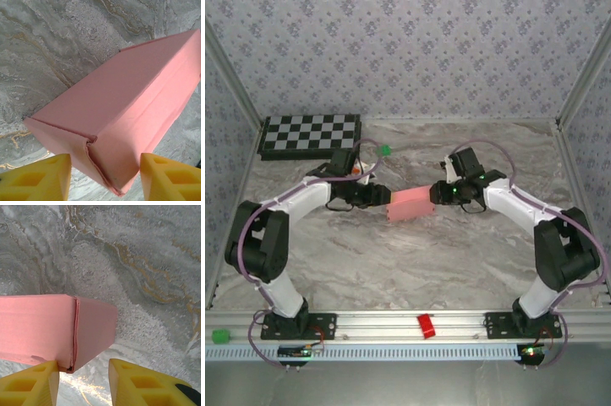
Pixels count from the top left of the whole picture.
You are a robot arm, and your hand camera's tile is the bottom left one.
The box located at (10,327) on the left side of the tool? Yes.
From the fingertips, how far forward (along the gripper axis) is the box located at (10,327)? 1.9 centimeters.
